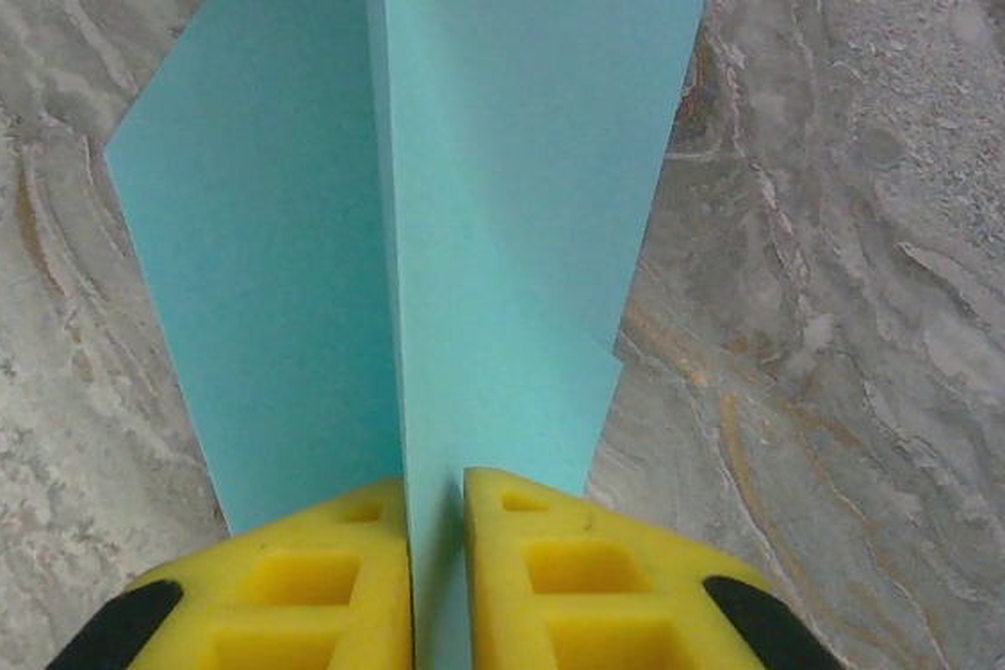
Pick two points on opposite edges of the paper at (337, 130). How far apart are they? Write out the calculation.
True size ≈ 9.9 cm
Endpoints: (186, 33), (619, 311)
Size in the image = √((619 - 186)² + (311 - 33)²) = 515 px
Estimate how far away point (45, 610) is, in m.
0.100
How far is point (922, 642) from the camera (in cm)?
12.6
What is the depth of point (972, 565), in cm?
13.3
